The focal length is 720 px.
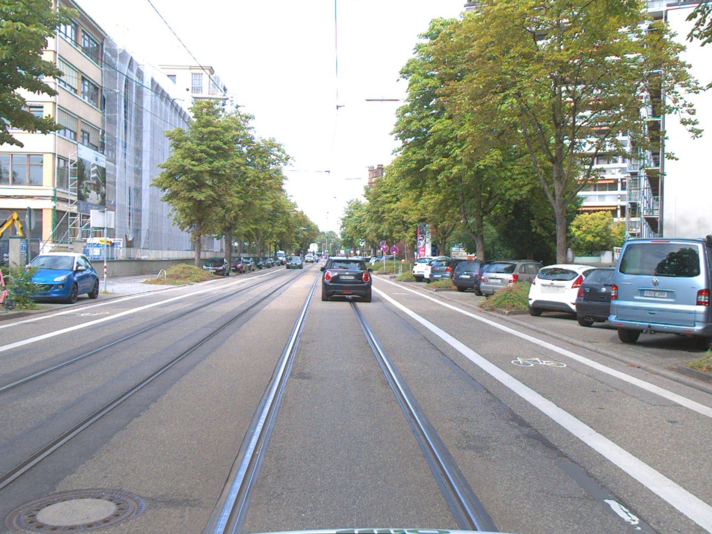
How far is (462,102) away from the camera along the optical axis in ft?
76.3

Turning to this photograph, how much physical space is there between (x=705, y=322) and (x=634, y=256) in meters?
1.72

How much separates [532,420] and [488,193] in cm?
3555

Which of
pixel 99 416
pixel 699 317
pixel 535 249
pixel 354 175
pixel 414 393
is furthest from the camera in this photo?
pixel 354 175

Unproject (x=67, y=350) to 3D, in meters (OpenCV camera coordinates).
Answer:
(-4.47, 1.23, 11.14)

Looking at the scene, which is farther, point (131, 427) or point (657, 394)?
point (657, 394)

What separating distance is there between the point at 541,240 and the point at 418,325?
29976mm

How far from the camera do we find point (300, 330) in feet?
47.8

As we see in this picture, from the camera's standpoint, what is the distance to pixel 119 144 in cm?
6865

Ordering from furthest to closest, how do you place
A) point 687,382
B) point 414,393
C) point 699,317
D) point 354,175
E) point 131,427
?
point 354,175 → point 699,317 → point 687,382 → point 414,393 → point 131,427

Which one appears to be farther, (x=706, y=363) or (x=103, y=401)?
(x=706, y=363)

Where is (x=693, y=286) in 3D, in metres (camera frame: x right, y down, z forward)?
(5.92, 0.33, 12.63)

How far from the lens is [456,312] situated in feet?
66.5

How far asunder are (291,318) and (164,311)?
12.6ft

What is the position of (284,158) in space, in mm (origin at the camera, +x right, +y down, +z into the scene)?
(-5982, -8637, 60104)

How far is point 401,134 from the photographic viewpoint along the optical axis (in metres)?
40.3

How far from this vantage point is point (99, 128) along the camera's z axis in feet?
223

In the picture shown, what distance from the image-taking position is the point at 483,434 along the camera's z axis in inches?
251

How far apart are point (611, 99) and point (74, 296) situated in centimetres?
1763

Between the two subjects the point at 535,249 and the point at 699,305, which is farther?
the point at 535,249

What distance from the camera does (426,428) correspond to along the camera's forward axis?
6505 millimetres

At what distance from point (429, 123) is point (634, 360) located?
2676 cm

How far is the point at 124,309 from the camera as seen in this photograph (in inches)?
761
